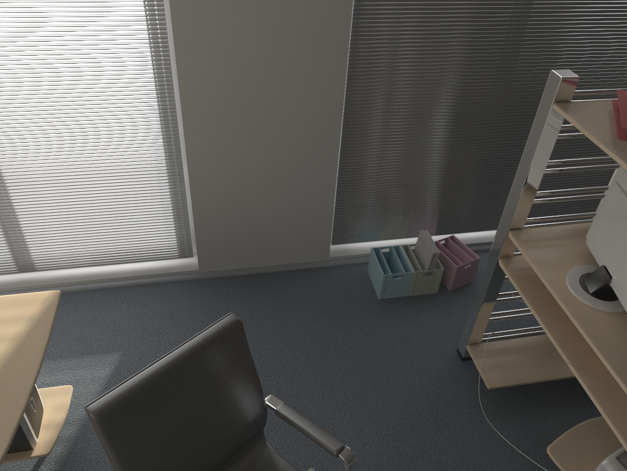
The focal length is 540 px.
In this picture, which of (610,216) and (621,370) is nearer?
(621,370)

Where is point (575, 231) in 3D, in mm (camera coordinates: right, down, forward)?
(1122, -17, 2328)

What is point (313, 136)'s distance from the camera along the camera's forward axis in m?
2.82

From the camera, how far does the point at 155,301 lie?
3.09 m

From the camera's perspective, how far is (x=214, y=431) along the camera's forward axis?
165cm

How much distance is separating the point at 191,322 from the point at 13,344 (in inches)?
45.2

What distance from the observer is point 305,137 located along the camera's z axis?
282 cm

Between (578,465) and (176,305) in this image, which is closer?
(578,465)

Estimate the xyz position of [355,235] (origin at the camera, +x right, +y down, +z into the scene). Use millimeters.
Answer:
(263, -2, 3408)

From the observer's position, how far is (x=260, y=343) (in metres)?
2.90

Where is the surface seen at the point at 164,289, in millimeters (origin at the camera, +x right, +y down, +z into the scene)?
(-870, 316, 3169)

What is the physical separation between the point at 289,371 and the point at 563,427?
4.41ft

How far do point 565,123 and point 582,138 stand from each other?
190 millimetres

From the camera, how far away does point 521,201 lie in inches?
87.5

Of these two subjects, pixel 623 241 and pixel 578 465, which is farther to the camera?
pixel 578 465

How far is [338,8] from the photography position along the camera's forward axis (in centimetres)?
244

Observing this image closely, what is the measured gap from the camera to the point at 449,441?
251cm

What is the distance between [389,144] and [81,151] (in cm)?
161

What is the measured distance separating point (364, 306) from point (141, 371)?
6.02 feet

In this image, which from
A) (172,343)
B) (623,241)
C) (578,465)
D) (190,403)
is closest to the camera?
(190,403)

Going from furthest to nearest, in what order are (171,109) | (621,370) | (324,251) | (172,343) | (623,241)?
(324,251) → (172,343) → (171,109) → (623,241) → (621,370)

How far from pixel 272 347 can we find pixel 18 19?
6.26 feet

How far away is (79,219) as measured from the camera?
2.93 metres
